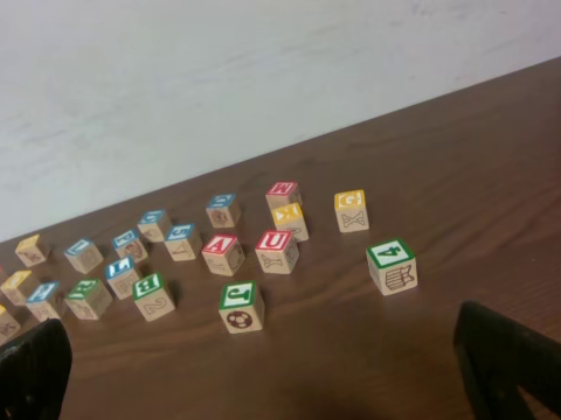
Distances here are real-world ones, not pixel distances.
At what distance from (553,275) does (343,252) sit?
0.536 ft

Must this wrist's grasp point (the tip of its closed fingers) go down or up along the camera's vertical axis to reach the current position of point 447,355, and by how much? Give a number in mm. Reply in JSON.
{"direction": "down", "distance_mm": 64}

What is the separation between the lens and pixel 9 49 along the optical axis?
488 millimetres

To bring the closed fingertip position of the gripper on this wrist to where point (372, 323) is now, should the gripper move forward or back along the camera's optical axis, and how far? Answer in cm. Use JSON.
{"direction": "forward", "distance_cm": 20.5}

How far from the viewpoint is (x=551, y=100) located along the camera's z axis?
1.701 feet

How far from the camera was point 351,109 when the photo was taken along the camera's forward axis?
0.614m

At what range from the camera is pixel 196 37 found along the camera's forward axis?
0.525m

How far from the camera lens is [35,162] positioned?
56.6cm

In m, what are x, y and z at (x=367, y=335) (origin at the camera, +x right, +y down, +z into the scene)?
(0.065, 0.094, 0.291)

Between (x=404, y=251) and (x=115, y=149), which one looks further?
(x=115, y=149)

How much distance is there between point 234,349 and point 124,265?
0.169 m

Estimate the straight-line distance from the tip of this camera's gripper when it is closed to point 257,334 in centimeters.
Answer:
23.3

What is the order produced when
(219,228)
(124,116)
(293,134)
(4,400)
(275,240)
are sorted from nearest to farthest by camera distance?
(4,400) < (275,240) < (219,228) < (124,116) < (293,134)

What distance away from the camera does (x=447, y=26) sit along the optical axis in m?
0.577

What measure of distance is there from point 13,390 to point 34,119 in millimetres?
589

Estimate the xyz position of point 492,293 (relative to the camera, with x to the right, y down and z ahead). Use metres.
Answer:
(0.158, 0.062, 0.295)

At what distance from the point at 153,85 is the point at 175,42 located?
0.070m

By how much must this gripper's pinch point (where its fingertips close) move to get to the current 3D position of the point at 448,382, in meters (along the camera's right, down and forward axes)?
(0.113, 0.075, 0.153)

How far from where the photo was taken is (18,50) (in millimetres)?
490

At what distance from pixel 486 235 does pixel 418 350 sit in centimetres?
13.7

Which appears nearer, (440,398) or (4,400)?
(4,400)

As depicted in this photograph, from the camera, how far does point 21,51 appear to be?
0.492m

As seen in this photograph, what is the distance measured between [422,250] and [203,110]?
0.381m

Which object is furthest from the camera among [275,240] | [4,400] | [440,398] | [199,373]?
[275,240]

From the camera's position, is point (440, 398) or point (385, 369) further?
point (385, 369)

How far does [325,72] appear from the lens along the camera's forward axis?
1.904ft

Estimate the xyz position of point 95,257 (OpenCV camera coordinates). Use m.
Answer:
(-0.238, 0.061, 0.469)
